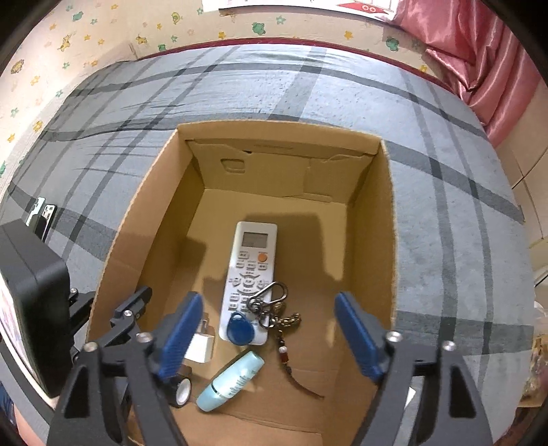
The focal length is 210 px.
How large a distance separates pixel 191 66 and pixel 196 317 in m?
0.779

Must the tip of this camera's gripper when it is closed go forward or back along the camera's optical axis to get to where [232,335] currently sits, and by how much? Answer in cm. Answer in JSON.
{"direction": "forward", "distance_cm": 5.2}

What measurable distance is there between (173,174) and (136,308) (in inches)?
5.42

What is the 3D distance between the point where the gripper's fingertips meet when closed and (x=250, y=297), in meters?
0.074

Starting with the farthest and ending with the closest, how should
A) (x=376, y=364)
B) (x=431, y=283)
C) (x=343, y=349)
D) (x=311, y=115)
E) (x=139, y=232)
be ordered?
(x=311, y=115) → (x=431, y=283) → (x=343, y=349) → (x=139, y=232) → (x=376, y=364)

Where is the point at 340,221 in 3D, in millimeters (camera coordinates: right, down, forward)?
(87, -22, 254)

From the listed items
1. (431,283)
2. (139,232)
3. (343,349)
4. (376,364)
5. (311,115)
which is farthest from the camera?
(311,115)

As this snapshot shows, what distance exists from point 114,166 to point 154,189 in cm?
28.5

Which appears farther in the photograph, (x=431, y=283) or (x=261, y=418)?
(x=431, y=283)

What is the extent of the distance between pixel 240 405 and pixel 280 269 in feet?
0.535

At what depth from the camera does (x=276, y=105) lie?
36.6 cm

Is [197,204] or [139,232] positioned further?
[197,204]

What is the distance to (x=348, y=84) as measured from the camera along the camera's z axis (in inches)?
16.09

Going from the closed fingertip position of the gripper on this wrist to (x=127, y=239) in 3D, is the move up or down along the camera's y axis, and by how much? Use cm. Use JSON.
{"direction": "up", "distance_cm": 3.5}

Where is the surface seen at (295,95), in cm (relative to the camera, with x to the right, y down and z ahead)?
(5.3, -31.0, 38.2)

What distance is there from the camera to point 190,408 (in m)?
0.169

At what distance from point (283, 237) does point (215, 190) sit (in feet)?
0.393

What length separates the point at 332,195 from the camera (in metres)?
0.253

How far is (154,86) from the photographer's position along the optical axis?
1.561 ft

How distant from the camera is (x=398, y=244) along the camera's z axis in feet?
0.788

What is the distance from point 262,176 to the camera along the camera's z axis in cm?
24.7

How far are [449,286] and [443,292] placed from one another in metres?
0.017

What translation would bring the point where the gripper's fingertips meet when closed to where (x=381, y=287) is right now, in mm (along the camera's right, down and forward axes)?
(78, -2, 4)

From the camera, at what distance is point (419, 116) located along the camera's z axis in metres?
0.363

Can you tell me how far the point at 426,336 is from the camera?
187 millimetres

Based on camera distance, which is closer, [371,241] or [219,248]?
[371,241]

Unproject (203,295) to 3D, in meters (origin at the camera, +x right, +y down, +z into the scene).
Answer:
(-0.076, 0.065, 0.228)
